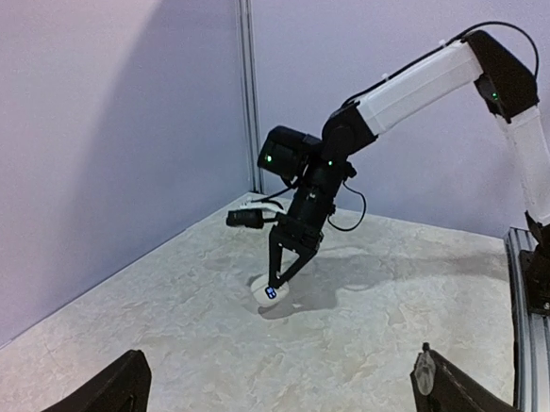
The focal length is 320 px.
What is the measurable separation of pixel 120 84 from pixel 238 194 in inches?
18.95

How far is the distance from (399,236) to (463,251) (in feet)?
0.48

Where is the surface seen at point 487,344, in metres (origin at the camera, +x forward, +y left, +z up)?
(0.358, -0.301, -0.197)

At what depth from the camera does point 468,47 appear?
0.32 m

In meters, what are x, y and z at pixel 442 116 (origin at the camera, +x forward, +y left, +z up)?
(0.641, -0.379, 0.204)

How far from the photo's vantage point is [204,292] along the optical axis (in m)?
0.53

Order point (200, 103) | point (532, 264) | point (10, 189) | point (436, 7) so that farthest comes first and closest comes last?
point (200, 103) > point (436, 7) > point (532, 264) > point (10, 189)

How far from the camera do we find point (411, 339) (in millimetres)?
396

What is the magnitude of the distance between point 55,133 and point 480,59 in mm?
654

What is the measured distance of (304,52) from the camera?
2.508ft

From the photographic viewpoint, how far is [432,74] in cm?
35.7

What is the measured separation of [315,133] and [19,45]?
0.71 meters

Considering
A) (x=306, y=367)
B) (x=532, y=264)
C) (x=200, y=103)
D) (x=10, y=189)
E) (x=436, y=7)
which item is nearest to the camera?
(x=306, y=367)

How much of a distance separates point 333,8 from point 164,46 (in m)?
0.41

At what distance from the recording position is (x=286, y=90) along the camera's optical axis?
0.84 m

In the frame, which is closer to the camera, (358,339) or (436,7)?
(358,339)

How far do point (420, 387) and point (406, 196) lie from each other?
736mm

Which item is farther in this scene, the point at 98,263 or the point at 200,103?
the point at 200,103

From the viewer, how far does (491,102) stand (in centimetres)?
37.4

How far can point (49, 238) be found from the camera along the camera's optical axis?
47.5 centimetres

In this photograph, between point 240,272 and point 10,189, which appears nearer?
point 10,189

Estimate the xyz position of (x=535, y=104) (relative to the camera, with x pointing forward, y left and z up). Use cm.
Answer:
(31.5, -34.5, 13.7)

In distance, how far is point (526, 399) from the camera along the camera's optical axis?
0.26 m
